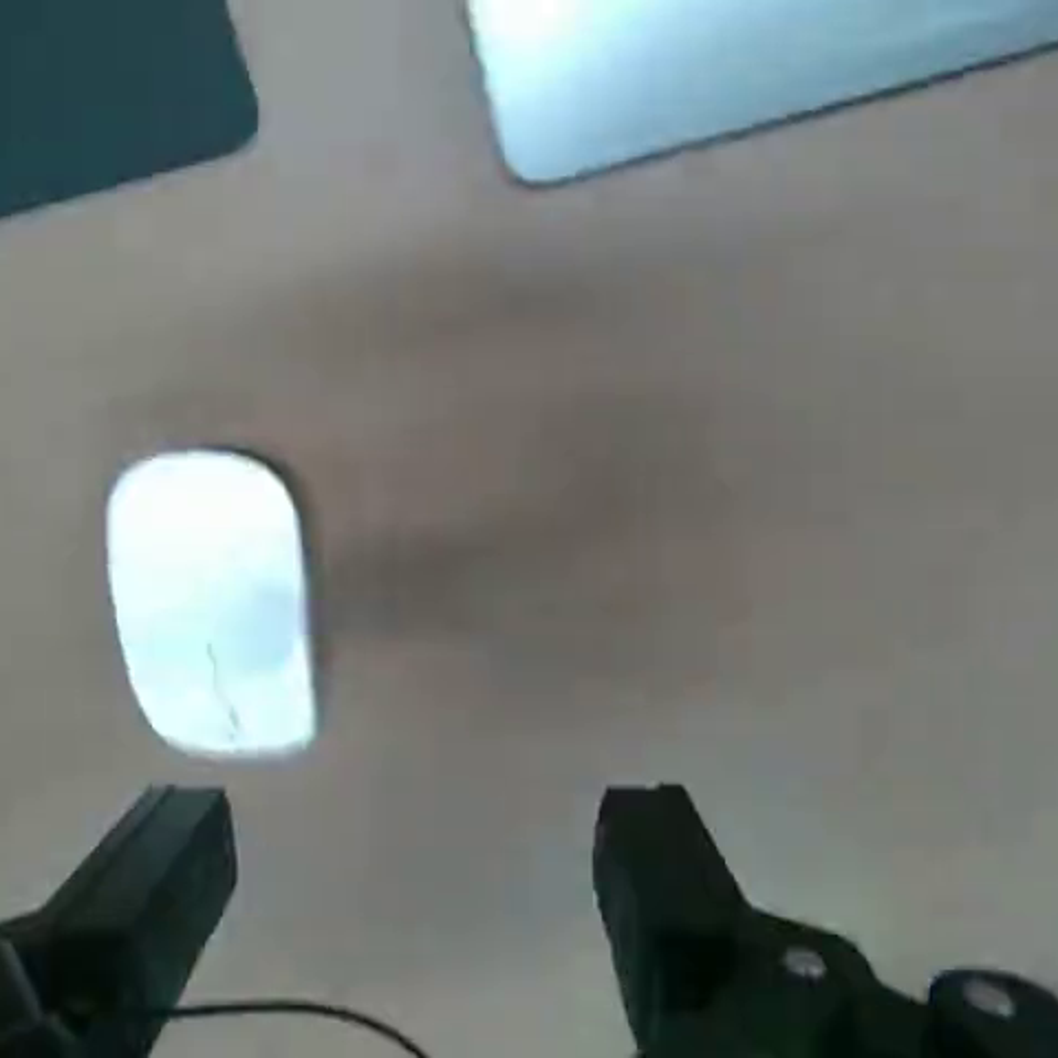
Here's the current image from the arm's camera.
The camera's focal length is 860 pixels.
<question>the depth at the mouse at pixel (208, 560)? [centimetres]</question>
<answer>Maybe 26.4 cm.</answer>
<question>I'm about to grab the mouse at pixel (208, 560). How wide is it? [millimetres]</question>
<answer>I'd say 63 mm.</answer>
